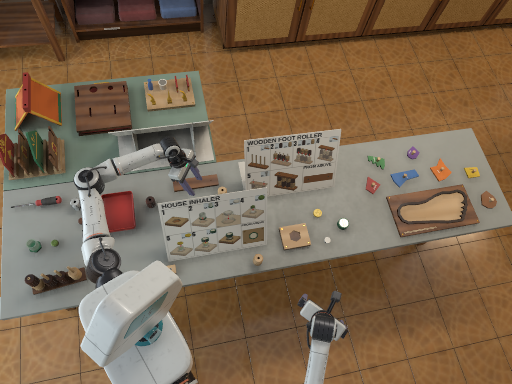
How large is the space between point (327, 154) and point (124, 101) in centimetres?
98.0

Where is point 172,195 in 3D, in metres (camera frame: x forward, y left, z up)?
(1.895, 0.369, -0.015)

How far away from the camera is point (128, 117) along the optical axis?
6.512 feet

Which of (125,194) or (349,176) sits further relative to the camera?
(349,176)

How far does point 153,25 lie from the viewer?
3.193m

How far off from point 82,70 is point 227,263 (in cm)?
208.7

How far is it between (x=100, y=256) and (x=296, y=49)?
260.9 centimetres

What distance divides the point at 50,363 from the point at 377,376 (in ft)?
5.888

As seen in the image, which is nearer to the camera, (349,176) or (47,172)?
(47,172)

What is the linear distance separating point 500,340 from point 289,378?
4.312 ft

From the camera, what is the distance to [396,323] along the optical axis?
2.562 metres

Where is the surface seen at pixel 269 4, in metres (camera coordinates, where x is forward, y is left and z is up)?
(2.916, -0.092, 1.277)

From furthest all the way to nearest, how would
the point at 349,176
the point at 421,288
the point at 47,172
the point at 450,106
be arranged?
the point at 450,106 → the point at 421,288 → the point at 349,176 → the point at 47,172

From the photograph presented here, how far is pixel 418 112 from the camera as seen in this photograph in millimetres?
3248

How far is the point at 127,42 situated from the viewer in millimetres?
3240

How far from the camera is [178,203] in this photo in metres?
1.609

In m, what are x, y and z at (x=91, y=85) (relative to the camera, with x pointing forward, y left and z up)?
(2.037, 0.783, 0.507)

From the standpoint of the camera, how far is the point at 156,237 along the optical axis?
1807 millimetres

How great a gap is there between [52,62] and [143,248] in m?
2.024

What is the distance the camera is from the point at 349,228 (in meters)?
1.916

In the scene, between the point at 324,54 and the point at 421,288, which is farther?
the point at 324,54

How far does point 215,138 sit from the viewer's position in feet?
9.739

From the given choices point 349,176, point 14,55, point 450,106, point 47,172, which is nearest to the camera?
point 47,172
